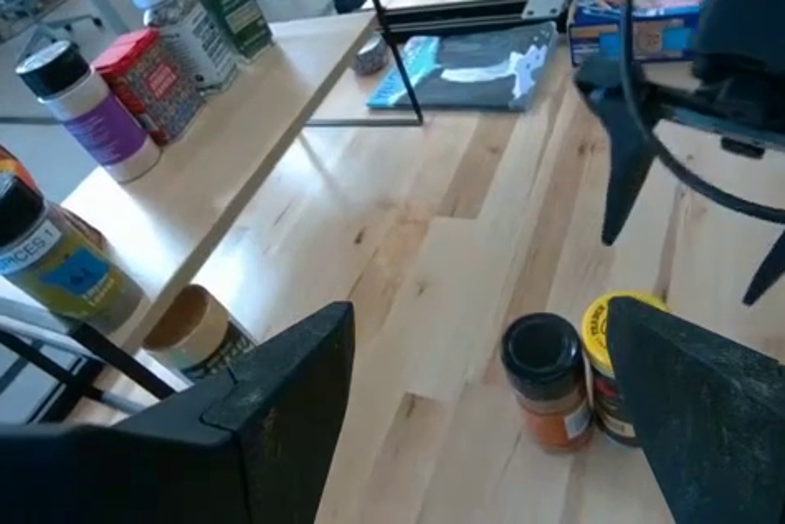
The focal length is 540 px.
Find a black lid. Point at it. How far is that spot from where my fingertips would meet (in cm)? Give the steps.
Where the fingertips would meet: pixel (475, 324), depth ~ 11.0 cm
Black lid: pixel (541, 339), depth ~ 29.7 cm
Forward = object depth - fingertip depth = 29.7 - 11.0 = 18.7 cm
Right of the fingertips ~ 5.4 cm
Down from the fingertips ~ 4.1 cm
Distance = sqrt(forward**2 + right**2 + down**2) = sqrt(18.7**2 + 5.4**2 + 4.1**2) = 19.9 cm
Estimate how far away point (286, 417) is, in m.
0.074
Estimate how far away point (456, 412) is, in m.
0.392
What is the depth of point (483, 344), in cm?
42.3
